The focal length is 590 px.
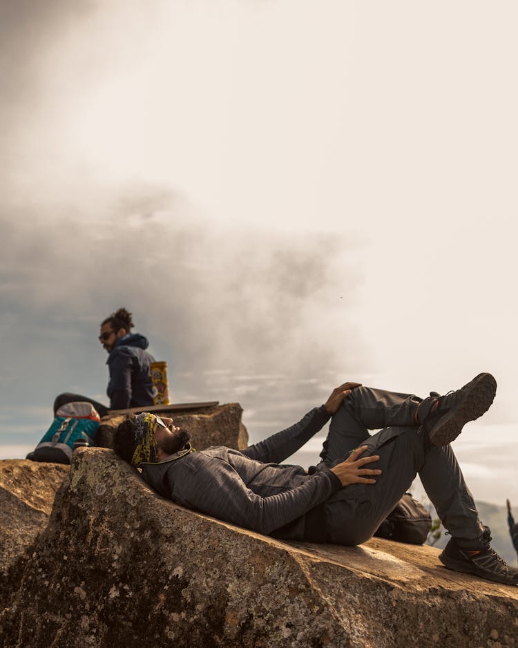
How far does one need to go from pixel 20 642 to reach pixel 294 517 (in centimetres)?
243

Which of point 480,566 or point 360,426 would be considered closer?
point 480,566

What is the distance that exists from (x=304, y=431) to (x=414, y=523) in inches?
59.7

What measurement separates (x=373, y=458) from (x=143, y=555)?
196cm

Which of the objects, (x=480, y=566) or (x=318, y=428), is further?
(x=318, y=428)

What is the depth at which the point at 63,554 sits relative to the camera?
4.78 meters

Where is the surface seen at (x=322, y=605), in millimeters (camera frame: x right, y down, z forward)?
(428, 1884, 3945)

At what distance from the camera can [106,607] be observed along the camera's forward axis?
14.6ft

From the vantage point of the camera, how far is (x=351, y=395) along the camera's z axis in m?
6.12

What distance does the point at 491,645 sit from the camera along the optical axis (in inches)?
176

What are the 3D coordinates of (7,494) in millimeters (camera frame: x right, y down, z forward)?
(-3083, 2093, 7219)

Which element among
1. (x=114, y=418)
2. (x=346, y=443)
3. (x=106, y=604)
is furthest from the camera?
(x=114, y=418)

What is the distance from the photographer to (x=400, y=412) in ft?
17.7

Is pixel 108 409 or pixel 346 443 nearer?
pixel 346 443

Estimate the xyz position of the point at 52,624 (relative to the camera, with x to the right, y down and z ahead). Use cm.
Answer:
(-163, 237, 464)

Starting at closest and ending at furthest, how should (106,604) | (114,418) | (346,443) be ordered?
(106,604)
(346,443)
(114,418)

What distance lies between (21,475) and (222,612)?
4585 mm

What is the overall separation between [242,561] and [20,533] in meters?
3.91

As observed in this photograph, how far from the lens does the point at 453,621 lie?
4406 millimetres

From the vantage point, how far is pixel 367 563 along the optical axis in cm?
465

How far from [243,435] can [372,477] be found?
824cm

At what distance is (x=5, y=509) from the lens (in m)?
7.07

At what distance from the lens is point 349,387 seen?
625 cm
